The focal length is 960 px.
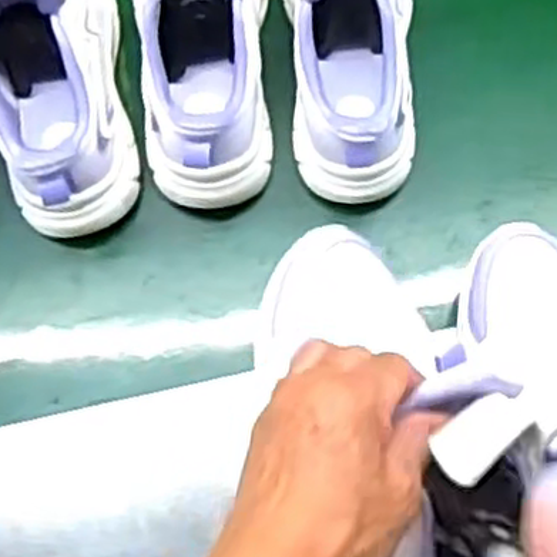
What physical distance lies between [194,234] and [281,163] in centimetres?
7.8

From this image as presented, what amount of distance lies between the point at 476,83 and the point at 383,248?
0.480 ft

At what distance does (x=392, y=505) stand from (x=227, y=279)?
0.959 feet

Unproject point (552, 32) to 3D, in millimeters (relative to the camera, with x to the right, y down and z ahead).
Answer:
(207, -186, 700)

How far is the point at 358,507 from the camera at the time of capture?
0.398 m

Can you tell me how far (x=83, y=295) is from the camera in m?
0.683

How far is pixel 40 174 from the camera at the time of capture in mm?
577

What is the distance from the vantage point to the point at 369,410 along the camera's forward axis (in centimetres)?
41.3

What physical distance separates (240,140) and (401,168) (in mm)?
110

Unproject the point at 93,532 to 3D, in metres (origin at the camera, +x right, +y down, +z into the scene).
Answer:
(-0.108, 0.148, 0.604)

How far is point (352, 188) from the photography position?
63.8cm

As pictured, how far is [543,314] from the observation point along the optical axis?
0.568 meters

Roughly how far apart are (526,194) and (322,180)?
149 mm

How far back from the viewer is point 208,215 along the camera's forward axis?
0.680m

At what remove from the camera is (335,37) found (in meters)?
0.635

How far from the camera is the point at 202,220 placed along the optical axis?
681 millimetres

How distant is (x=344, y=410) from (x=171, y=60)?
1.071 feet

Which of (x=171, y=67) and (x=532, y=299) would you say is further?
(x=171, y=67)

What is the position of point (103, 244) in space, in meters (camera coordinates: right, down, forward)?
(-0.120, -0.025, 0.682)
